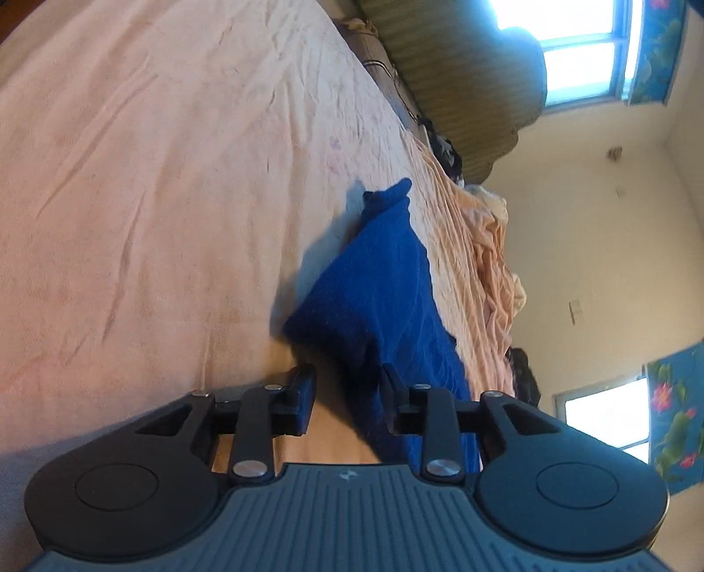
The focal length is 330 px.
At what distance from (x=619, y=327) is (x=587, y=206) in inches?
38.73

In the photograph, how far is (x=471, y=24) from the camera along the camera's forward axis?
1.011 m

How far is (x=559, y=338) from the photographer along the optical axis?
2052 millimetres

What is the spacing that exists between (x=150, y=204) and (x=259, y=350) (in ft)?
0.235

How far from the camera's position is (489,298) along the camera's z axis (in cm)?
102.2

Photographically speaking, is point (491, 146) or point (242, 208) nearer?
point (242, 208)

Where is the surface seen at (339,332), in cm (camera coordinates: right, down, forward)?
(-0.3, 1.8, 15.1)

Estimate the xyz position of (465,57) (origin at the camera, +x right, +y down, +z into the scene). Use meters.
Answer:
(0.565, -1.124, 1.194)

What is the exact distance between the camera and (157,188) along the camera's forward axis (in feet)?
0.319

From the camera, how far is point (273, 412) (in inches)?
3.53

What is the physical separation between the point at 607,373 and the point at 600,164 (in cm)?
171.7

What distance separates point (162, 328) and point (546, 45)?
2011mm

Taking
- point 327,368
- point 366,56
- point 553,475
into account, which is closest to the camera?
point 553,475

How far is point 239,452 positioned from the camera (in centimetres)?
6.6

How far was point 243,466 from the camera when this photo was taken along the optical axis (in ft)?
0.201

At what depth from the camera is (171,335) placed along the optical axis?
3.71 inches

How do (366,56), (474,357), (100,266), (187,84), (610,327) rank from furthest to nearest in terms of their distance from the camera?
(610,327) > (366,56) > (474,357) > (187,84) > (100,266)

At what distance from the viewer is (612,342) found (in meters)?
1.856

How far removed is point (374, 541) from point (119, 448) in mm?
59

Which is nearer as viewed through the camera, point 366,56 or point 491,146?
point 366,56

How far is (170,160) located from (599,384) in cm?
272.0

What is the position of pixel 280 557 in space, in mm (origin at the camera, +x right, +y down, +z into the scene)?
(-10, 40, 37)

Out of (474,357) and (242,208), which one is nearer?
(242,208)
